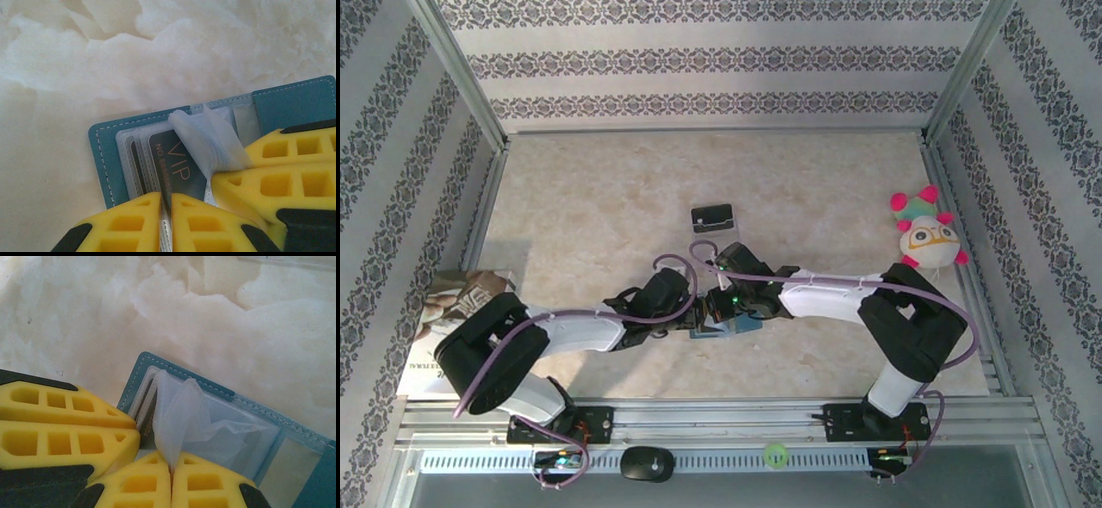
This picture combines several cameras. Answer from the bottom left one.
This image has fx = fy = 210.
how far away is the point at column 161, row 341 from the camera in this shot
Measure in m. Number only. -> 0.122
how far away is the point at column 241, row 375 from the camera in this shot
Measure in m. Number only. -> 0.104
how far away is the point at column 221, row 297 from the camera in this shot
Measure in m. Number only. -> 0.109
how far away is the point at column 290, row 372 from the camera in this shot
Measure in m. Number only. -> 0.096
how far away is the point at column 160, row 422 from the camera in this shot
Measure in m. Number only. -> 0.090
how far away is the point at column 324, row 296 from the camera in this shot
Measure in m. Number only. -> 0.091
